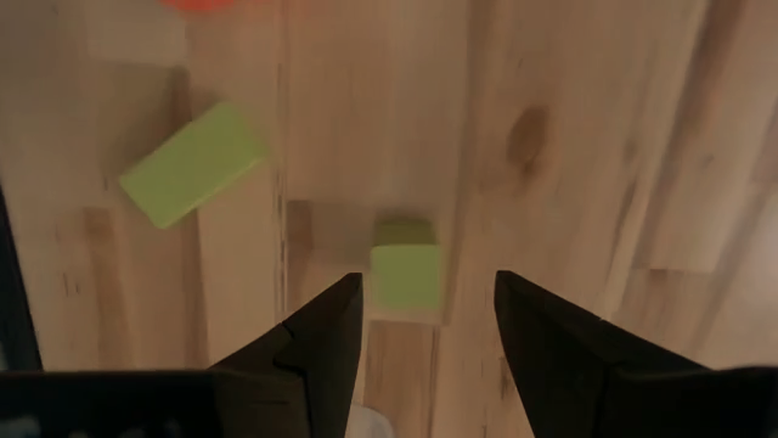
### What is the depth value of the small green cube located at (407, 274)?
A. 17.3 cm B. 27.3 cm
A.

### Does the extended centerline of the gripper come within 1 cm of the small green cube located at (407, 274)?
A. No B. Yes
A.

